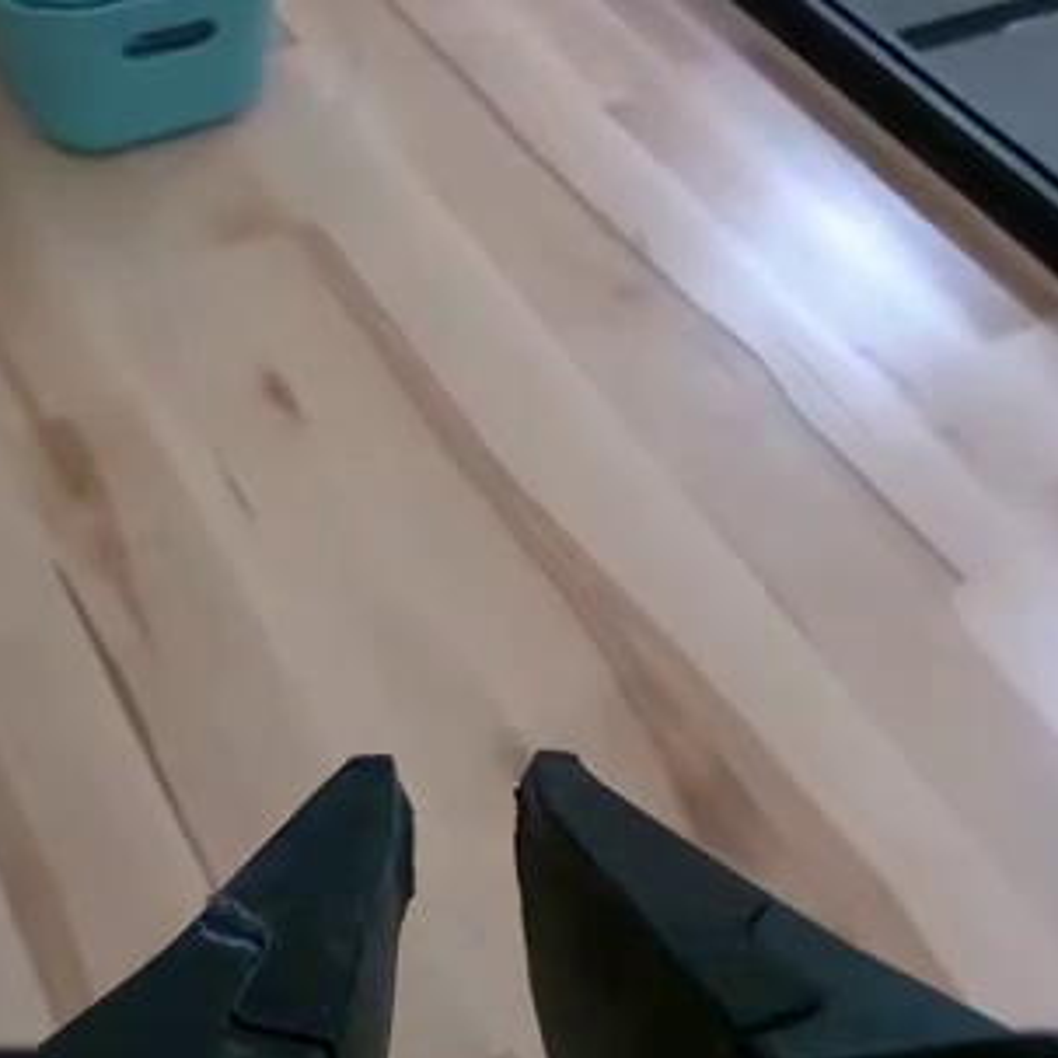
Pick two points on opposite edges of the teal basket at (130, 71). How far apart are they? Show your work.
Actual size ≈ 8.8 cm
Edges: (5, 76), (260, 76)
Size in the image = 260 - 5 = 255 px
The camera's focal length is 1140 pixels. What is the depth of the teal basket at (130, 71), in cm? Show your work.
Distance from the camera = focal length × actual size / size in the image = 1140 × 8.8 / 255 = 39.3 cm
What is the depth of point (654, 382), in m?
0.36
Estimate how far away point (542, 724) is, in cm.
29.7
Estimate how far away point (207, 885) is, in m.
0.27
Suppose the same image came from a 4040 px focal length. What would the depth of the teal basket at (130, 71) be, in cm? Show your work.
Distance from the camera = focal length × actual size / size in the image = 4040 × 8.8 / 255 = 139.4 cm
